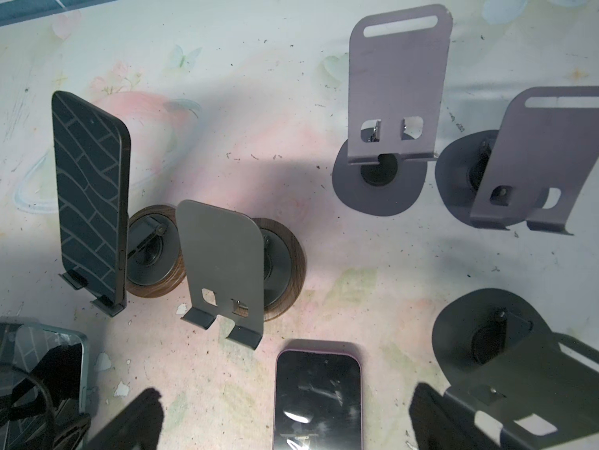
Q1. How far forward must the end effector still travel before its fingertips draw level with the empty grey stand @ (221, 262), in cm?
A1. Approximately 10.4 centimetres.

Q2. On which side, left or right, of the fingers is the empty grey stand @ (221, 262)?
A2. The empty grey stand @ (221, 262)? left.

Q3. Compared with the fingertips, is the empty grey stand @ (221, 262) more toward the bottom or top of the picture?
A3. The empty grey stand @ (221, 262) is nearer the top of the picture than the fingertips.

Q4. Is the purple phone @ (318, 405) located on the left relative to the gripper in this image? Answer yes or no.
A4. no

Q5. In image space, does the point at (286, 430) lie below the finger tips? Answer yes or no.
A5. Yes.

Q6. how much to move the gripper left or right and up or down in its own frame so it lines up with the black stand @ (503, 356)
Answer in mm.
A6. You'd move 124 millimetres right and 29 millimetres down.

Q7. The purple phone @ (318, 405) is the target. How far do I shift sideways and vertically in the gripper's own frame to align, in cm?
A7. It's 3.1 centimetres right and 11.8 centimetres down.

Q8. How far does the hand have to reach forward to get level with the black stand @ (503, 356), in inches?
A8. Roughly 1.7 inches ahead of the tips.

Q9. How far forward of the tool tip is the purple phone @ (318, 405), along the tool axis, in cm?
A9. I'd say 7.8 centimetres.

